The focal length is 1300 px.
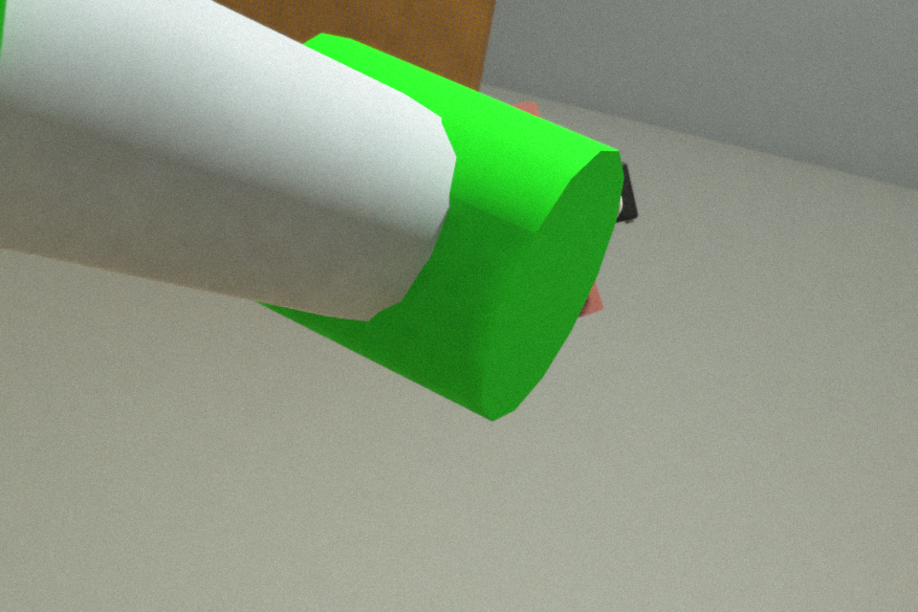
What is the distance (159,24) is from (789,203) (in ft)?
8.817

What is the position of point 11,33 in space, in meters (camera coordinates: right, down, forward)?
(-0.076, -0.046, 0.220)

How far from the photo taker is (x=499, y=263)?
1.089 ft

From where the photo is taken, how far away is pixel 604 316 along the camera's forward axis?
2.396 metres

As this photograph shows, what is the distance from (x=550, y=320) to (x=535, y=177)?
57mm

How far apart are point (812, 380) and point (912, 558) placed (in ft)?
1.366

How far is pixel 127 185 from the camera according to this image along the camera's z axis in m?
0.252

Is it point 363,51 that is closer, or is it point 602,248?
point 363,51

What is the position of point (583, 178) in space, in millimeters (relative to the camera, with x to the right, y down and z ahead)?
(33, -34, 348)

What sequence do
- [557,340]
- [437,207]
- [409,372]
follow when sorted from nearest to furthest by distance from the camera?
[437,207]
[409,372]
[557,340]

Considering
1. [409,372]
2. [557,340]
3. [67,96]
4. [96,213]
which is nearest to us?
[67,96]

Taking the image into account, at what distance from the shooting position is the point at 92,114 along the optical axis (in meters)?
0.238

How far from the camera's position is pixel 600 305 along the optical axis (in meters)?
0.637

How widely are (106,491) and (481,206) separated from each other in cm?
165.3

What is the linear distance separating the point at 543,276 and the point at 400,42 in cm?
182.1

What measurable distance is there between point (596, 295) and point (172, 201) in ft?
1.291

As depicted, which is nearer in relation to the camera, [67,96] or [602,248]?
[67,96]

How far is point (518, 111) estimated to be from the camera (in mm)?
372

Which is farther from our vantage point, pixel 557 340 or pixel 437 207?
pixel 557 340

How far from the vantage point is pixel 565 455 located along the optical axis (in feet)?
6.847

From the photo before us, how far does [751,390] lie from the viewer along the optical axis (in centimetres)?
229.1

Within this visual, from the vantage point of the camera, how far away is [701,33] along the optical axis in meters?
2.847

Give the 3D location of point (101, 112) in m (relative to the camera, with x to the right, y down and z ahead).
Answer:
(-0.066, -0.036, 0.240)
